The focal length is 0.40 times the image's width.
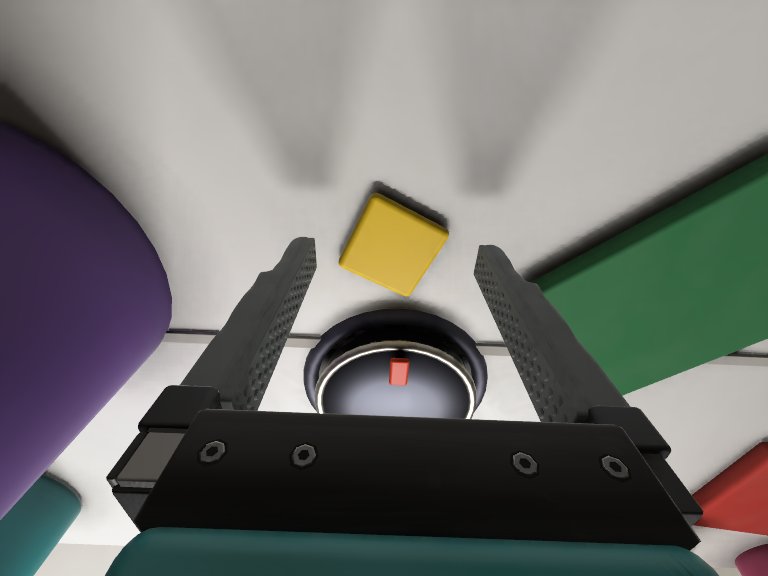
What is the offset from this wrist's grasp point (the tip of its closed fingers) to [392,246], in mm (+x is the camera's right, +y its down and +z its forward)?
(-1, -8, 21)

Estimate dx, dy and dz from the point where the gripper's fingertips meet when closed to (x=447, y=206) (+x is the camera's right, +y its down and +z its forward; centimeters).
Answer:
(2.9, -2.9, 1.6)

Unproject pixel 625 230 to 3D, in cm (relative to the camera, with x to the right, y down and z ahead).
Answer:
(13.9, -3.3, 18.9)

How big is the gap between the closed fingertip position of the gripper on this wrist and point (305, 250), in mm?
46

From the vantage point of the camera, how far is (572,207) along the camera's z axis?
7.20 inches

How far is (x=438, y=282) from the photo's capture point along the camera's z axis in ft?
0.69

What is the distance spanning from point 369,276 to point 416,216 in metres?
0.04

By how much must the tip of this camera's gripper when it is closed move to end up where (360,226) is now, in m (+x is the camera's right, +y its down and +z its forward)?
(-0.019, -0.018, 0.015)

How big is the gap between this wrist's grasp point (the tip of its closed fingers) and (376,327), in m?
0.07

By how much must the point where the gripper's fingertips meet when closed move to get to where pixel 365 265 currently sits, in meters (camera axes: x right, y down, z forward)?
(-0.017, 0.003, 0.027)

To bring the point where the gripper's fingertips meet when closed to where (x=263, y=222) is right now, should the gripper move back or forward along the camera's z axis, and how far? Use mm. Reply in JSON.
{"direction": "forward", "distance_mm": 23}

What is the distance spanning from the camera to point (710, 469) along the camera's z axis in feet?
1.00

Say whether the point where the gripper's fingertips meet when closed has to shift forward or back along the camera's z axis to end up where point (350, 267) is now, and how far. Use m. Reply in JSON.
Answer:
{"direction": "forward", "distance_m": 0.028}

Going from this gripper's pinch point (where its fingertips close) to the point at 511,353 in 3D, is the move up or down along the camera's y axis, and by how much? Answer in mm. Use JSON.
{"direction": "down", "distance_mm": 39}

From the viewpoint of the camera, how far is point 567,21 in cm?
14.2

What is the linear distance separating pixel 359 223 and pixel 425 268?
4.7 centimetres

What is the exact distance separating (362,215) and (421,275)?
0.165 ft

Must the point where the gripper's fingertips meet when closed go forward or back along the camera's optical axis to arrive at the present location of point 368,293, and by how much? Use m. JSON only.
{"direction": "forward", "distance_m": 0.046}

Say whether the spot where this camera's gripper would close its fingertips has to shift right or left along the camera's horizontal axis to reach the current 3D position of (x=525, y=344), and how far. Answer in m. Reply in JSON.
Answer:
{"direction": "right", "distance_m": 0.040}

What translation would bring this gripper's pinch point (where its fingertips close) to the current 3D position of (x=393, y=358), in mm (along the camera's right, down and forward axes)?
(0, 60, 38)
